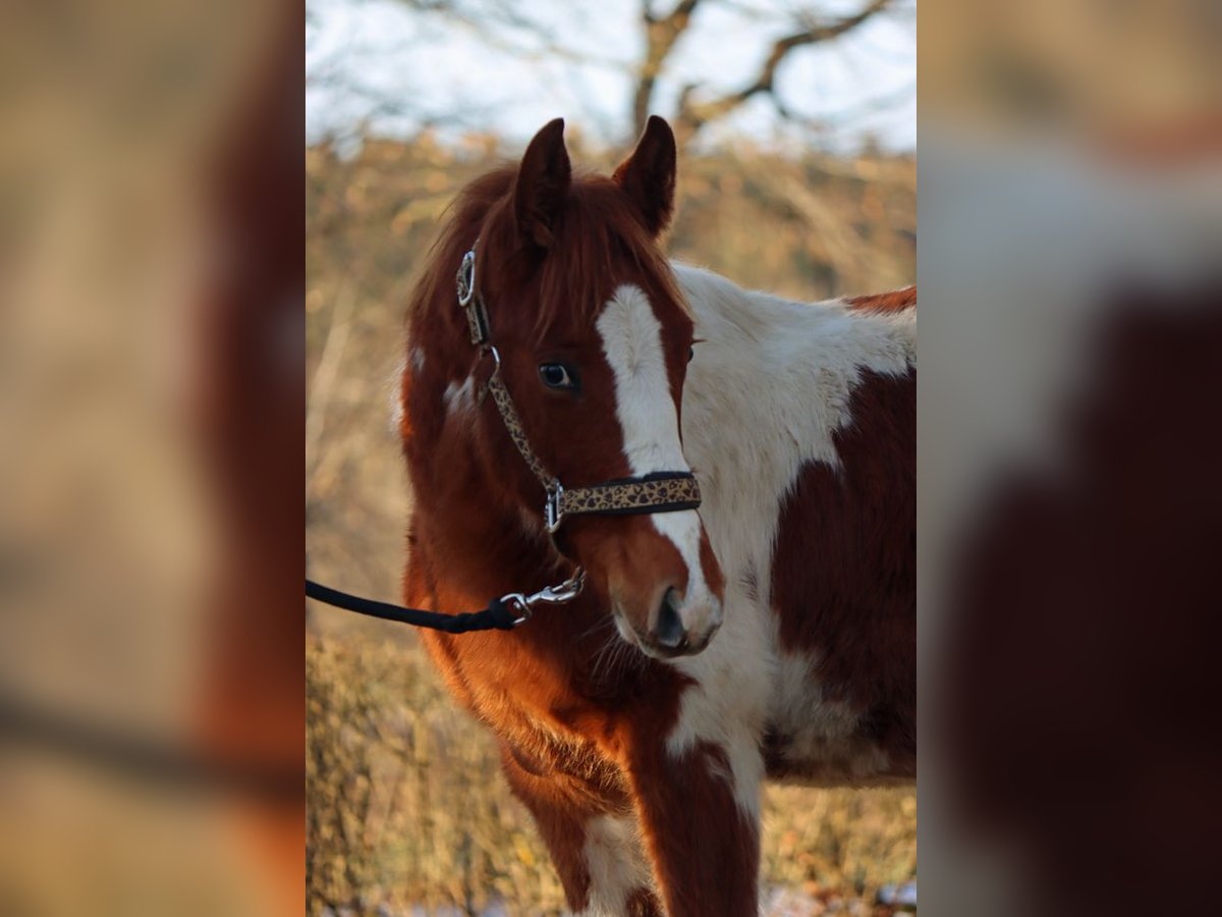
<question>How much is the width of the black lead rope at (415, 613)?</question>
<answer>2 cm.</answer>
